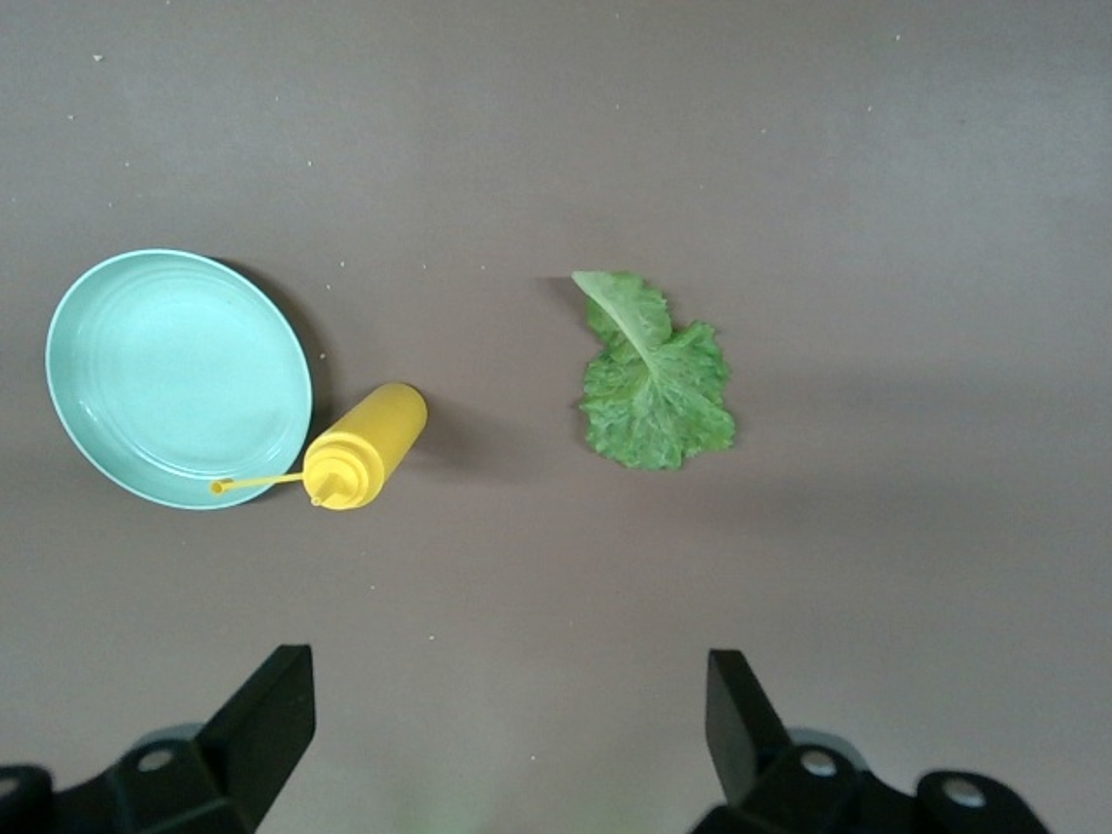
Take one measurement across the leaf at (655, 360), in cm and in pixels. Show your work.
Real size: about 13.9 cm
Opposite edges: (651, 287), (661, 467)
Size in the image = sqrt((661 - 651)^2 + (467 - 287)^2) = 180 px
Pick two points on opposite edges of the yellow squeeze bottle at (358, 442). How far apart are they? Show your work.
Real size: about 4.2 cm
Opposite edges: (339, 423), (390, 473)
Size in the image = sqrt((390 - 339)^2 + (473 - 423)^2) = 71 px
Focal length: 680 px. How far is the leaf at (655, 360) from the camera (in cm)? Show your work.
Depth = focal length * real size / size in the image = 680 * 13.9 / 180 = 52.5 cm
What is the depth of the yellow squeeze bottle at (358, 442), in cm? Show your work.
Depth = focal length * real size / size in the image = 680 * 4.2 / 71 = 40.2 cm
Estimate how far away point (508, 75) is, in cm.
45.7
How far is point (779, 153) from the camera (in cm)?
46.6
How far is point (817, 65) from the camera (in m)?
0.450
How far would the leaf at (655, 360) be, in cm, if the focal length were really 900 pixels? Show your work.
Depth = focal length * real size / size in the image = 900 * 13.9 / 180 = 69.5 cm
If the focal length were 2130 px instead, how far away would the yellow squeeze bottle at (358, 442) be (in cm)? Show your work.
Depth = focal length * real size / size in the image = 2130 * 4.2 / 71 = 126.0 cm
